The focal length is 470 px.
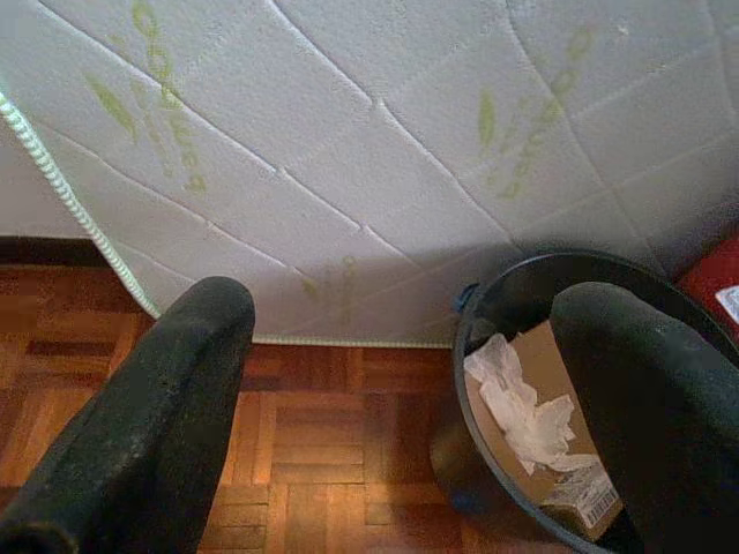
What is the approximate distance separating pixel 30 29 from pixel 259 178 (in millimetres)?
181

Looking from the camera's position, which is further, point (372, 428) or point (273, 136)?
point (372, 428)

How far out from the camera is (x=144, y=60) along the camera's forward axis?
1.064 ft

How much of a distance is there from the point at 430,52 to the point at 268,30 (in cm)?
10.8

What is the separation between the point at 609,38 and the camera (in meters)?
0.311

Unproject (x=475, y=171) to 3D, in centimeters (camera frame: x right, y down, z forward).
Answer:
(9.0, -9.2, 41.4)

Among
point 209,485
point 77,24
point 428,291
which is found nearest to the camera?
point 209,485

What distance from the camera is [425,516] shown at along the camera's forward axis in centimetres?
59.7

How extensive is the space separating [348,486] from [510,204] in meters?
0.413

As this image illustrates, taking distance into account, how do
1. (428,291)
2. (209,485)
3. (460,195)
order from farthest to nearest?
(428,291), (460,195), (209,485)

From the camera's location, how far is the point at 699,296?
48.5cm

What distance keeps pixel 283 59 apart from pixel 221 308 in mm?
287

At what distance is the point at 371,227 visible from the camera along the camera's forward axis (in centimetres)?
47.8

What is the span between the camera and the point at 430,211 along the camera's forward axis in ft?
1.503

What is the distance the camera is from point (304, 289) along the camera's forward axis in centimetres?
57.7

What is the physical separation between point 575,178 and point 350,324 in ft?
1.175

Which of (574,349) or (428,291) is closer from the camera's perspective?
(574,349)

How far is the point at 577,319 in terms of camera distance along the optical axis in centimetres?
9.2

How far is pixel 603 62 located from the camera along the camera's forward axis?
0.326m

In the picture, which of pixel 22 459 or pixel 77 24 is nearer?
pixel 77 24

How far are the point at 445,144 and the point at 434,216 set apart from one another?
3.55 inches

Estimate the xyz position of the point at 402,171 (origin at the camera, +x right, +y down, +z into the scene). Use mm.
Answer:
(26, -91, 413)

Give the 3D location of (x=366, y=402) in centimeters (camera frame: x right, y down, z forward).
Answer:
(-0.8, 17.9, 66.7)
